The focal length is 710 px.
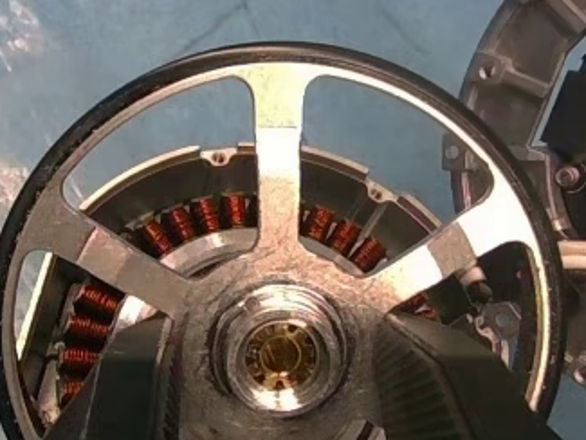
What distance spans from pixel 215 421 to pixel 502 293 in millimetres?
46

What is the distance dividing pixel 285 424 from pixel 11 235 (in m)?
0.047

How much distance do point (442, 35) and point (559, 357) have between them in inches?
5.84

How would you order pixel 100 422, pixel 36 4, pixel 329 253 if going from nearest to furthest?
pixel 100 422, pixel 329 253, pixel 36 4

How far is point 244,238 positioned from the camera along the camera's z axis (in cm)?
11.1

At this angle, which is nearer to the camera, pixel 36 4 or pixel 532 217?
pixel 532 217

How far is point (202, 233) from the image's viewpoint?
0.112 meters

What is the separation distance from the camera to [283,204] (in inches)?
3.97

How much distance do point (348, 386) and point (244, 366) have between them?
0.048 feet

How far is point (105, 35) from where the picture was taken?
200 millimetres

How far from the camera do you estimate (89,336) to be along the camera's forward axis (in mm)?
105

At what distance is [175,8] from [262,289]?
0.136 meters

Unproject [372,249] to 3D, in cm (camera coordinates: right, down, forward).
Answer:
(1.2, 0.5, 11.6)

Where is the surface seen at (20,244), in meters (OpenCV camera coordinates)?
(-0.038, 0.003, 0.096)

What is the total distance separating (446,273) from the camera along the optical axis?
10.2 centimetres

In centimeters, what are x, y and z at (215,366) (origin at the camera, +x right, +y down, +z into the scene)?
(-1.1, 2.1, 9.9)

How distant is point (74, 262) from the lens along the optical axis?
0.328 ft

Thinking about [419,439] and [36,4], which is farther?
[36,4]

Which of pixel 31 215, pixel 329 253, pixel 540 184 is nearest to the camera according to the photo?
pixel 31 215

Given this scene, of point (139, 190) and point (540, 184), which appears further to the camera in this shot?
point (540, 184)

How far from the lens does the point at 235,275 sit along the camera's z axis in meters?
0.099

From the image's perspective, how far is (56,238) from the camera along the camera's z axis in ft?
0.322
